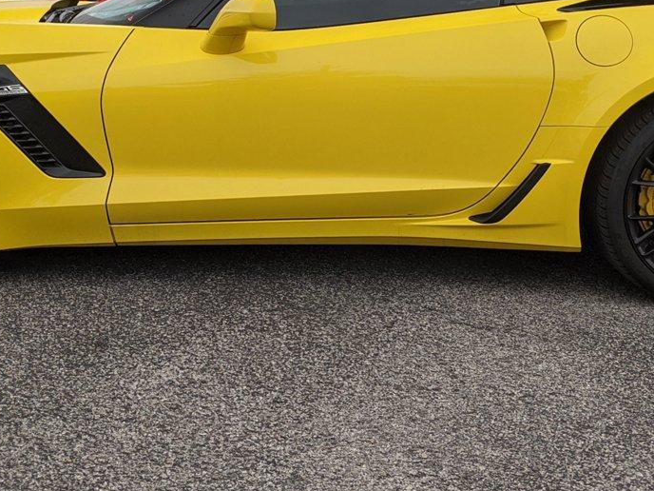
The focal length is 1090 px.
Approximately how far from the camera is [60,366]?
319 centimetres

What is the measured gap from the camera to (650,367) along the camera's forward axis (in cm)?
335

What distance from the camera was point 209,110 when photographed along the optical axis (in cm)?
358

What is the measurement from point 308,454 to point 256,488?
0.68 ft

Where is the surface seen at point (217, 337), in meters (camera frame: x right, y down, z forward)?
(-0.34, 0.28, 3.43)

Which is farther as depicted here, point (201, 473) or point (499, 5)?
point (499, 5)

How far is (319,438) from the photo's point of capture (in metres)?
2.81

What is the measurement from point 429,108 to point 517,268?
0.93m

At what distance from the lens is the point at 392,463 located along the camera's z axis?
2.70 metres

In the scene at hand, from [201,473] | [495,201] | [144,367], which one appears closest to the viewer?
[201,473]

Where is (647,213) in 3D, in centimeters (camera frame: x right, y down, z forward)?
(112, -11, 384)

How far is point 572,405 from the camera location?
306 centimetres

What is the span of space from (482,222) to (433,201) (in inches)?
7.7

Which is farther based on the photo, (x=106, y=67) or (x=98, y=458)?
(x=106, y=67)

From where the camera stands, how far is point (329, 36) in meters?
3.64

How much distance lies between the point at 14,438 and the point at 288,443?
26.6 inches

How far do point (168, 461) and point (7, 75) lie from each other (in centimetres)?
157

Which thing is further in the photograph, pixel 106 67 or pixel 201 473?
pixel 106 67

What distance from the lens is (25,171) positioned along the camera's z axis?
360cm

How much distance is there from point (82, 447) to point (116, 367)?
488 millimetres

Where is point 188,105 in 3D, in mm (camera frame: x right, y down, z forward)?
(-457, -463, 3571)

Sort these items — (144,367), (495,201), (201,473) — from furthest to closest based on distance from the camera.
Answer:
(495,201) > (144,367) > (201,473)

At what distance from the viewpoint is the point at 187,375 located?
3156mm
